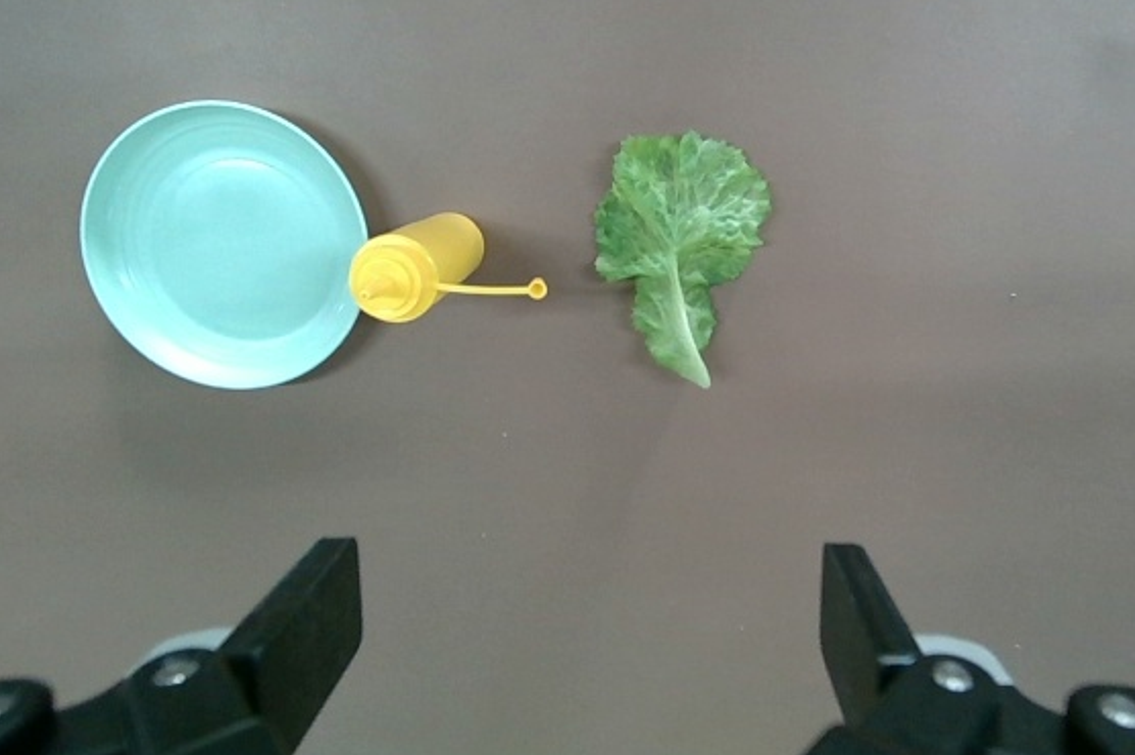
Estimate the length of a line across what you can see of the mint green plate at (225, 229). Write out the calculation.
Real span ≈ 19.6 cm
Edge pixels: (206, 383), (237, 105)
Span in pixels = √((237 - 206)² + (383 - 105)²) = 280 px
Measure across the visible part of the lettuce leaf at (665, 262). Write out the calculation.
Real span ≈ 13.9 cm
Edge pixels: (640, 331), (711, 140)
Span in pixels = √((711 - 640)² + (331 - 140)²) = 204 px
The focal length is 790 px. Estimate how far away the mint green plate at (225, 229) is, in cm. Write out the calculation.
Distance = focal length × real span / span in pixels = 790 × 19.6 / 280 = 55.3 cm
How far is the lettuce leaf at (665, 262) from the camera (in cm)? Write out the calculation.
Distance = focal length × real span / span in pixels = 790 × 13.9 / 204 = 53.8 cm
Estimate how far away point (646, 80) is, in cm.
53.6
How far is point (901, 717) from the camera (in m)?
0.097
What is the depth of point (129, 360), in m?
0.575
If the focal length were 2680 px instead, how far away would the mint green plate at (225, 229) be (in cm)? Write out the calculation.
Distance = focal length × real span / span in pixels = 2680 × 19.6 / 280 = 187.6 cm
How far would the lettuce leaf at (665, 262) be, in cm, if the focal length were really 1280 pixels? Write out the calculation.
Distance = focal length × real span / span in pixels = 1280 × 13.9 / 204 = 87.2 cm
